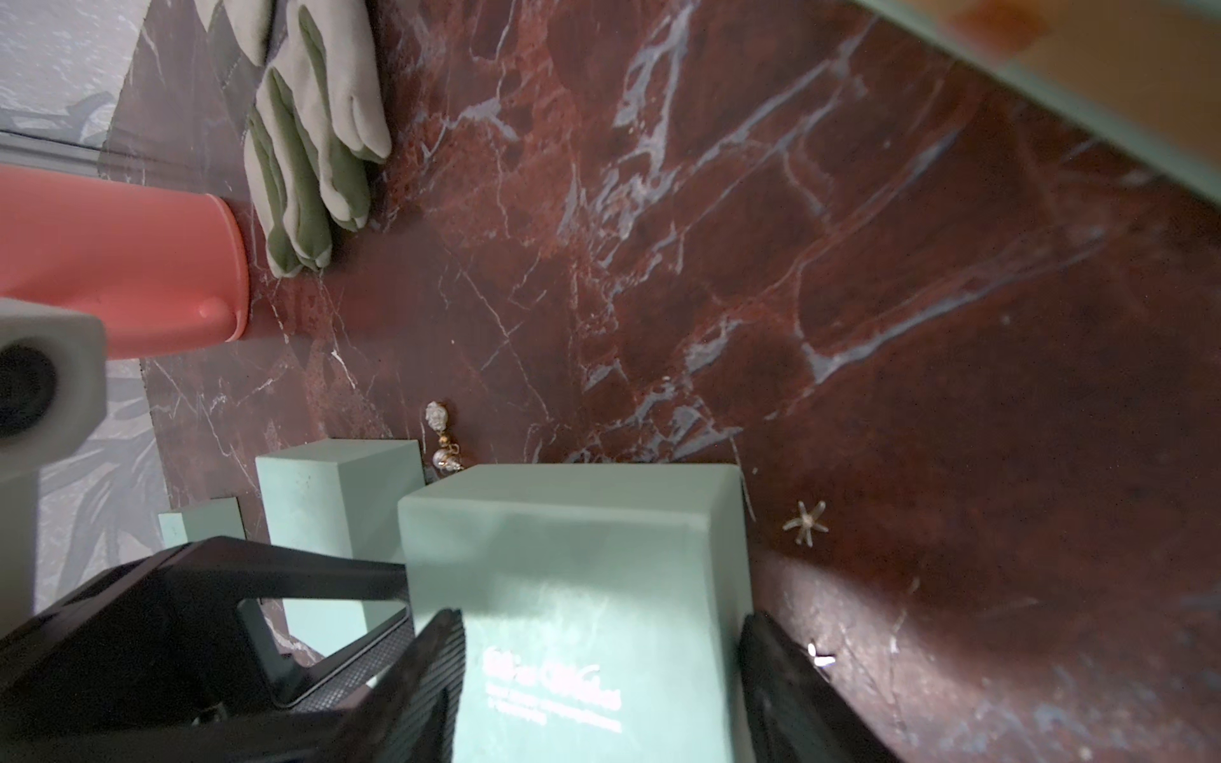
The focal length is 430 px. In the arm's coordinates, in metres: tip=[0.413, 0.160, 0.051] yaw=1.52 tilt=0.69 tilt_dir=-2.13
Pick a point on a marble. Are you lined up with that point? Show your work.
Marble: at (731, 234)
Spot straight below the gripper: (603, 624)
Offset right in the image ≈ 0.011 m
Offset up in the image ≈ 0.083 m
Image right, in the arm's axes = (cos(yaw), sin(yaw)) = (cos(1.52), sin(1.52)) = (0.051, 0.999)
Image up, in the arm's axes = (-sin(yaw), cos(yaw)) = (-0.999, 0.051)
Move = offset right × image right + offset up × image up = 0.011 × (0.051, 0.999) + 0.083 × (-0.999, 0.051) = (-0.082, 0.015) m
New position = tip + move = (0.413, 0.160) + (-0.082, 0.015) = (0.331, 0.175) m
Length of the move = √((-0.082)² + 0.015²) = 0.083 m
Lined up (within 0.02 m)? 0.083 ≥ 0.02, so no
